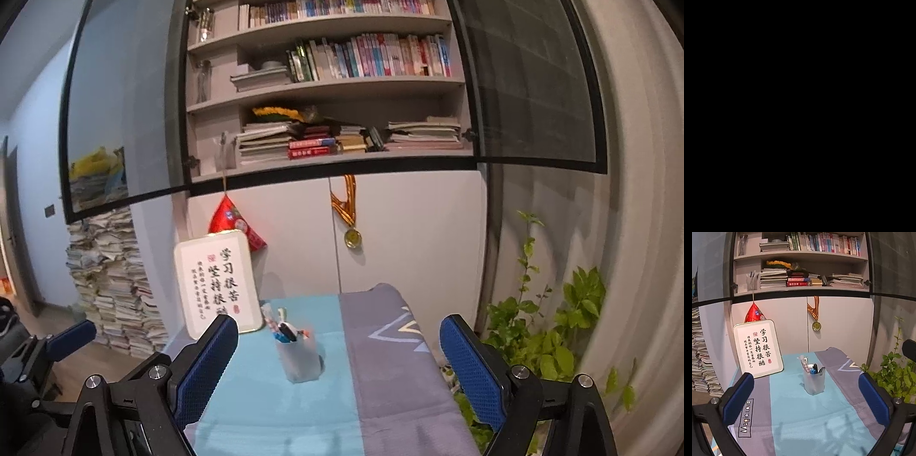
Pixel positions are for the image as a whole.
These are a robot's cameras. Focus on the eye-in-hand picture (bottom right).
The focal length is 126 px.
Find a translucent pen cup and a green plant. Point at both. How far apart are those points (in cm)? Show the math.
Translucent pen cup: pixel (814, 381), depth ≈ 38.2 cm
Green plant: pixel (897, 378), depth ≈ 58.9 cm
Gap in the image plane ≈ 53.3 cm
Depth gap = 58.9 - 38.2 = 20.7 cm
Total distance = √(gap in the image plane² + depth gap²) = √(53.3² + 20.7²) = 57.2 cm
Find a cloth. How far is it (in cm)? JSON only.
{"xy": [848, 368], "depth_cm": 55.0}
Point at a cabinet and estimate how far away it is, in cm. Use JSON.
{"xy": [839, 327], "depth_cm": 88.4}
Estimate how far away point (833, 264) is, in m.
0.98
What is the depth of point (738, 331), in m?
0.48
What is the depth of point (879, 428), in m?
0.24
